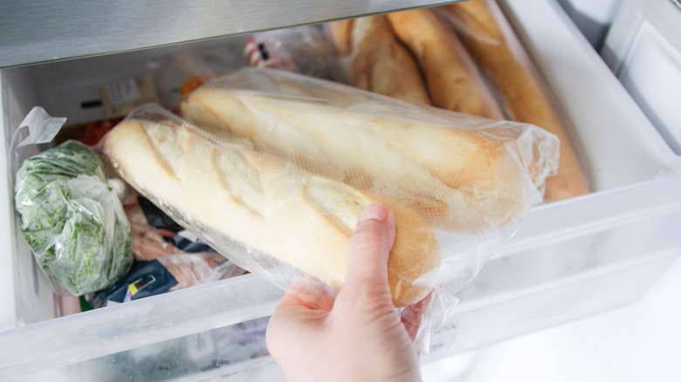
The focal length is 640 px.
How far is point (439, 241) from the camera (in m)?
0.408
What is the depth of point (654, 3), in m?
0.494
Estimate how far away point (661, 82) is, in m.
0.500
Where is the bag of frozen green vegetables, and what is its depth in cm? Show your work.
Position in the image: (72, 219)
Endpoints: (46, 151), (100, 289)
Span in pixels = sqrt((100 - 46)**2 + (289 - 151)**2) = 148 px
Actual span ~ 10.1 cm
Distance from the camera = focal length * actual span / span in pixels = 640 * 10.1 / 148 = 43.7 cm
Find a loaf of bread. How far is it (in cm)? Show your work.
Position in the image: (385, 145)
Endpoints: (191, 95), (537, 184)
Span in pixels = sqrt((537 - 191)**2 + (184 - 95)**2) = 357 px
Actual span ~ 25.0 cm
Distance from the camera = focal length * actual span / span in pixels = 640 * 25.0 / 357 = 44.8 cm
